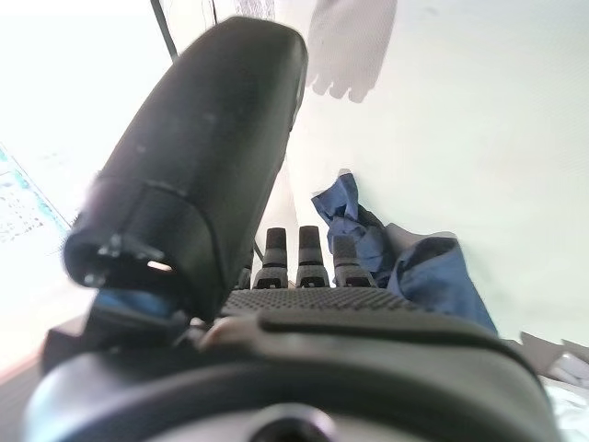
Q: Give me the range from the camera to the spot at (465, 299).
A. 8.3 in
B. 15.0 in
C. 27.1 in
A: B.
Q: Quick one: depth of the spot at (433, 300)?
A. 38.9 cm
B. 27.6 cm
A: A.
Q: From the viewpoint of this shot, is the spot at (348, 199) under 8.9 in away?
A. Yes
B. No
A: B.
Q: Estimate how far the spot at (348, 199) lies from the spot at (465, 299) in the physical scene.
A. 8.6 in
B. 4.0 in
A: A.
